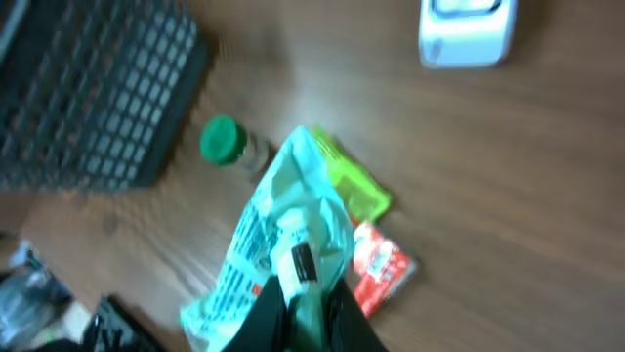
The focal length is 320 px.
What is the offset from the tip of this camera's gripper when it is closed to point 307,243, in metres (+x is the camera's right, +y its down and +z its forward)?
(0.000, -0.016, -0.007)

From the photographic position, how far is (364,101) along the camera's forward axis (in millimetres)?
441

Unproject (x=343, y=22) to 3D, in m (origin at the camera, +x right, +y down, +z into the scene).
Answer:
(0.052, -0.236, 0.488)

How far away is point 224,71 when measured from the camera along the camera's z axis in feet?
1.89

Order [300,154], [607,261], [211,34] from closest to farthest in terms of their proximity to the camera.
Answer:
[300,154]
[607,261]
[211,34]

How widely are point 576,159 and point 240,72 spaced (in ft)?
1.60

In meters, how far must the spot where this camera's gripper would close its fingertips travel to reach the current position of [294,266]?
0.02

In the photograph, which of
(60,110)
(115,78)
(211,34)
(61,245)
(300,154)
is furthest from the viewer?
(61,245)

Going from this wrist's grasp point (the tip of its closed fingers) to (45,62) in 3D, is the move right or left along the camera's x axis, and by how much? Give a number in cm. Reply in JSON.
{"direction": "left", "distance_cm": 31.6}

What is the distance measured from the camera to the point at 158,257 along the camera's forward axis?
1.772 feet

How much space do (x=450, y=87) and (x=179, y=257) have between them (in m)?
0.48

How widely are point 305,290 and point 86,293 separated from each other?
2.304ft

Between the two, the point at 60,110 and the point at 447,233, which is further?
the point at 60,110

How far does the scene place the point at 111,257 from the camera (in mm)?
591

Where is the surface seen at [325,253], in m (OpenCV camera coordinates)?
(0.005, 0.024, 0.095)

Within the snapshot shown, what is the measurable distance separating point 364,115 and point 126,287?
1.655ft

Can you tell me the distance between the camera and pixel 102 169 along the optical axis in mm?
492

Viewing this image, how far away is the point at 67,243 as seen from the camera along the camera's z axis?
65.8cm

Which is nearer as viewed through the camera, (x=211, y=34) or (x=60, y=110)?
(x=60, y=110)

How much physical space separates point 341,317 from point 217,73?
585mm

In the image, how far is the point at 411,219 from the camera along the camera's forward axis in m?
0.38

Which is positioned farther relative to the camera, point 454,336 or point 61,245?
point 61,245

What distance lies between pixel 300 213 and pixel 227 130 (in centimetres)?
34.9

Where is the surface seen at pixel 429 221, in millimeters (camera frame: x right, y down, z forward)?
(141, 55, 371)

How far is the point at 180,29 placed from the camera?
529mm

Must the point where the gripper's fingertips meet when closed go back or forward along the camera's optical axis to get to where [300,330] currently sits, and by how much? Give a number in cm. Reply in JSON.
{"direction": "back", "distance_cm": 2.0}

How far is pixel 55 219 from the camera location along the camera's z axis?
27.45 inches
